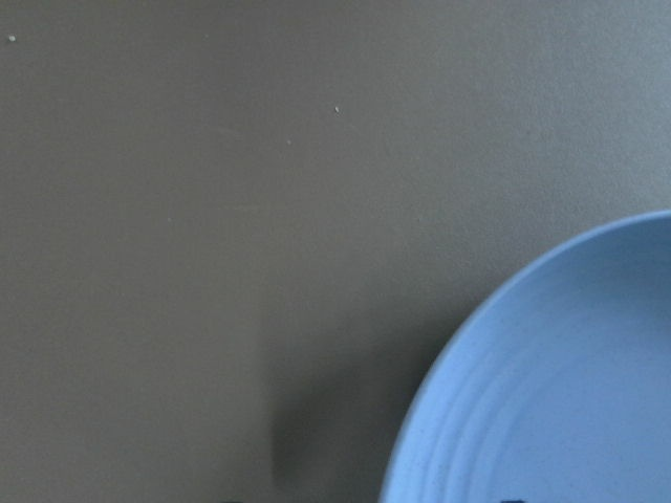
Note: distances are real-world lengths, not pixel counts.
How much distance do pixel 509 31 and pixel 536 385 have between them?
0.14 metres

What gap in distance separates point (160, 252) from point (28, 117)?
0.213 ft

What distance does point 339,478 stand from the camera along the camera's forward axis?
168mm

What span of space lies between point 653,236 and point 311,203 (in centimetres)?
11.5

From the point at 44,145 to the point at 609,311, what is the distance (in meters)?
0.21

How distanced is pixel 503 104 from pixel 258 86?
3.68 inches

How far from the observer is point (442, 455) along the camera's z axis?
6.34 inches

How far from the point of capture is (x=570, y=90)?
191 mm

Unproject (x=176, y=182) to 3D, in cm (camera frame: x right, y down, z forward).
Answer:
(-5.6, -2.5, 17.1)

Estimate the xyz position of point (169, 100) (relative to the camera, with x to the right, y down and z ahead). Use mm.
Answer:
(-59, -55, 174)

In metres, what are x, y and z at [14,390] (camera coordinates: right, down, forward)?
(-0.105, 0.045, 0.159)

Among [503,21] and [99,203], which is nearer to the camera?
[99,203]

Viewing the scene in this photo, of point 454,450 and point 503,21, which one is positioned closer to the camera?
point 454,450

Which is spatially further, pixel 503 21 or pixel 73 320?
pixel 503 21

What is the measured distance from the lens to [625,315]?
174mm

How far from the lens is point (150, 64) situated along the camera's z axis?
17.4 centimetres

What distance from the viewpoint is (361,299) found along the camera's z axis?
17.4 centimetres

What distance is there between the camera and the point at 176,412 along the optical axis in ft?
0.54

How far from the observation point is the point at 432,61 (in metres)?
0.19

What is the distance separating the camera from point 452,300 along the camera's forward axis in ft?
0.58

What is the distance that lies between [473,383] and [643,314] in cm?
6.9
